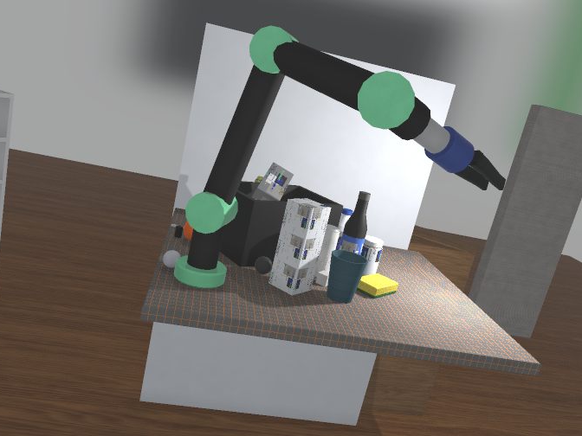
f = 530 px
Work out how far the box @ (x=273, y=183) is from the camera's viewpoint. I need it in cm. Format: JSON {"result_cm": 134}
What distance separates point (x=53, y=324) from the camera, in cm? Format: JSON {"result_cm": 237}
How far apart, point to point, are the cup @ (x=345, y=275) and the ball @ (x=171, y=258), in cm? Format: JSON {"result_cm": 39}
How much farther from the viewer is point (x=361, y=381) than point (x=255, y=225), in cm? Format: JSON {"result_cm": 81}
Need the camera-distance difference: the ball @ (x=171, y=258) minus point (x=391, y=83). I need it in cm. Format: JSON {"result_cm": 39}
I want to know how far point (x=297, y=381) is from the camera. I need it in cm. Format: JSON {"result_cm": 205}
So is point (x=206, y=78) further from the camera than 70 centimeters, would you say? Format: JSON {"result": true}
